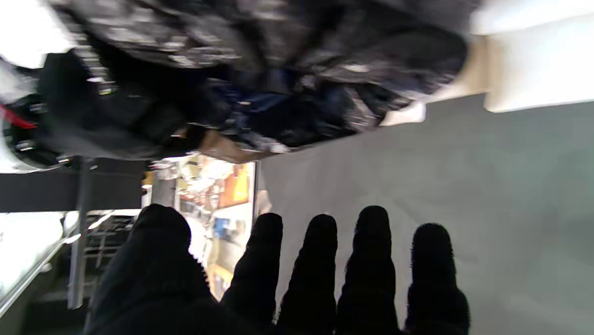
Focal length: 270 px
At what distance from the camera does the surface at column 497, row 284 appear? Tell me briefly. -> About 17.5 inches from the camera.
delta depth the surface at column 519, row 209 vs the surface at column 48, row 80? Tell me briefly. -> It's 8.6 inches farther away.
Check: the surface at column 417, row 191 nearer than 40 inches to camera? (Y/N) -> Y
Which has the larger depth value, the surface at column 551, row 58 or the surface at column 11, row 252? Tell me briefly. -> I think the surface at column 11, row 252.
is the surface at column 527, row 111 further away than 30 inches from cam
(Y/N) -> N
